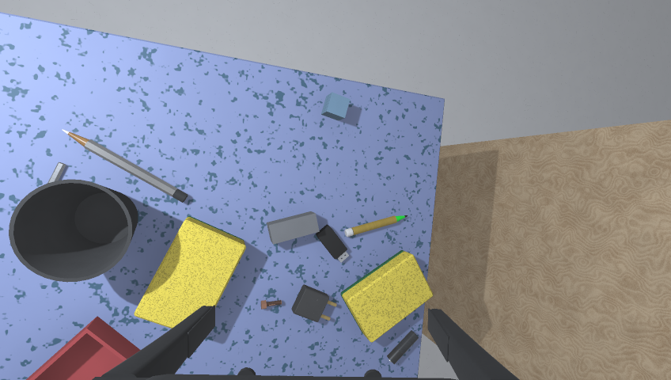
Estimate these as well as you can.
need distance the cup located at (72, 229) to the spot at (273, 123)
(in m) 0.235 metres
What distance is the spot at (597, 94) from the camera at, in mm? 1721 millimetres
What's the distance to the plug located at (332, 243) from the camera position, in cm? 43.1 centimetres
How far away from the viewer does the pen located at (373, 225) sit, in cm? 44.7 centimetres
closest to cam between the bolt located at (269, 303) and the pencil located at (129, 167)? The pencil
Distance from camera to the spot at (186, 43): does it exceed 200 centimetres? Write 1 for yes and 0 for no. 0
